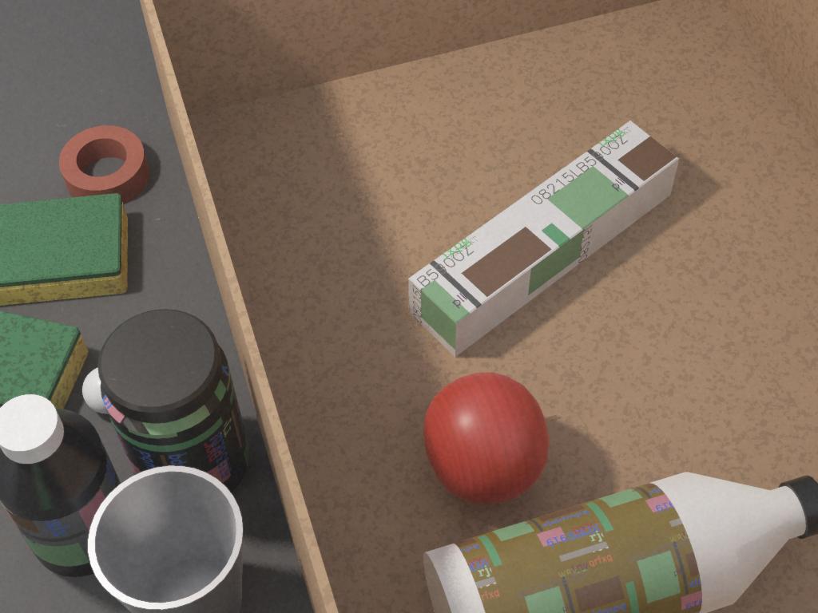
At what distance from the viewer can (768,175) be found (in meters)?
0.831

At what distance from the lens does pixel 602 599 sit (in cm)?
61.3

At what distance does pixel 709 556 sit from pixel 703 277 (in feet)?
0.718

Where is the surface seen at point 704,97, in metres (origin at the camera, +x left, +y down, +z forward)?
(-0.198, -0.140, 0.869)

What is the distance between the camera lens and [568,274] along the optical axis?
0.791 metres

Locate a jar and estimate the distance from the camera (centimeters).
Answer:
(173, 396), 62.1 centimeters

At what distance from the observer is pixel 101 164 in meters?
0.848

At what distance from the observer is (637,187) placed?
0.780m

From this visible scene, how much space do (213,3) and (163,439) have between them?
0.297 metres

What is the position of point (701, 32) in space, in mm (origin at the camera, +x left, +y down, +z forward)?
(-203, -191, 903)

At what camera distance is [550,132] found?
0.854m

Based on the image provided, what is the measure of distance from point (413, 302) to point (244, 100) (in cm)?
20.8

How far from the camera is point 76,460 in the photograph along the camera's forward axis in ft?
2.044

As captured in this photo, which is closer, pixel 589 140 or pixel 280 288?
pixel 280 288

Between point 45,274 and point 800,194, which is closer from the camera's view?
point 45,274

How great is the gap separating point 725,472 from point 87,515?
1.122 feet

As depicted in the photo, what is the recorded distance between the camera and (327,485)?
0.715 m

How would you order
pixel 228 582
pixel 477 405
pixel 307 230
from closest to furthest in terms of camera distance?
pixel 228 582, pixel 477 405, pixel 307 230
